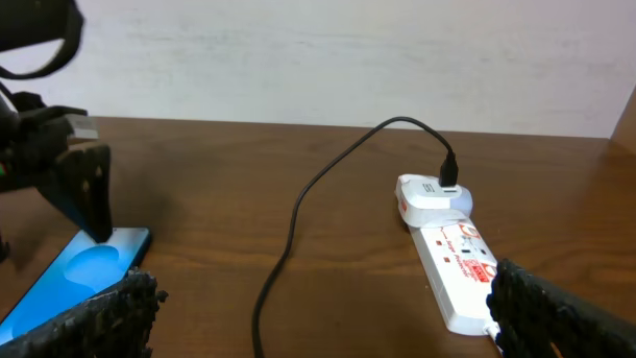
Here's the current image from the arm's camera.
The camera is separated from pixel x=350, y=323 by 27.2 cm.
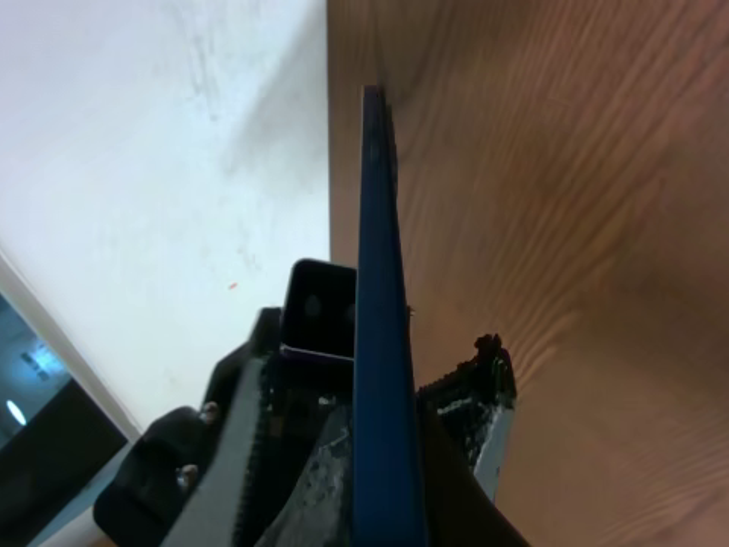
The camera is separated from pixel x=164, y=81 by 42.0 cm.
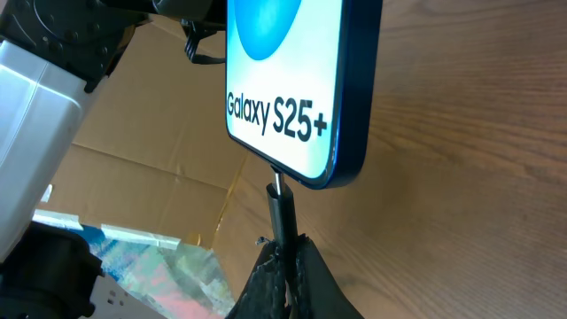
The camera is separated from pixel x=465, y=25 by 39.0 cm.
